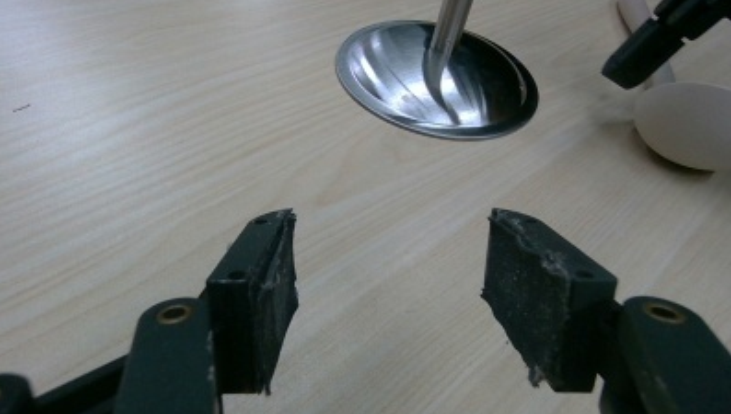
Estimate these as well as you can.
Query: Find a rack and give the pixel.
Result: I can't answer that: there isn't a rack in the photo.
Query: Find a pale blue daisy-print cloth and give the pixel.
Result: There isn't a pale blue daisy-print cloth in this view.
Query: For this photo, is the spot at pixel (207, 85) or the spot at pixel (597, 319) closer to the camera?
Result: Closer: the spot at pixel (597, 319)
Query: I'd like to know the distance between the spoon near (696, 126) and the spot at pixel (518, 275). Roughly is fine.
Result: roughly 230mm
